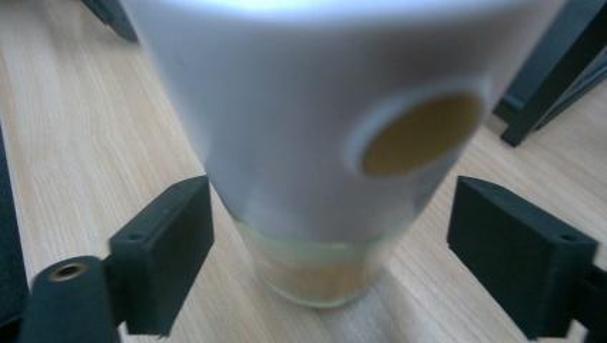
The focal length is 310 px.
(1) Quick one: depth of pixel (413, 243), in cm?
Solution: 13.7 centimetres
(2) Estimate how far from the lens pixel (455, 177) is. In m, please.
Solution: 0.156 metres
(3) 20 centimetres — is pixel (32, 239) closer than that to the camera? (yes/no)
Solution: yes
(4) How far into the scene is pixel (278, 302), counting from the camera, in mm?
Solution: 125 millimetres
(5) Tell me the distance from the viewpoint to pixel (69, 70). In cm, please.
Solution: 23.0 centimetres
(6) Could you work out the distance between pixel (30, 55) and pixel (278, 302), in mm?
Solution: 274 millimetres
